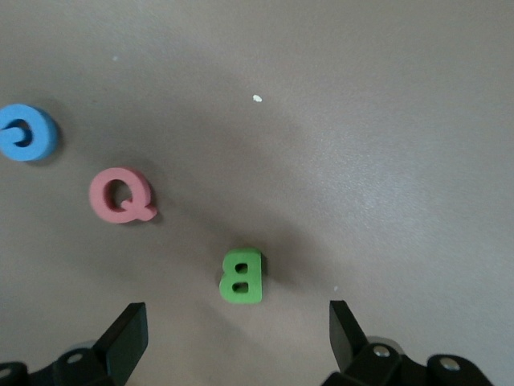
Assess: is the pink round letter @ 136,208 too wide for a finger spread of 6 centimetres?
No
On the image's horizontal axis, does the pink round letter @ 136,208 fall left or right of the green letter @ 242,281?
Left
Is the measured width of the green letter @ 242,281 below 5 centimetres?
Yes
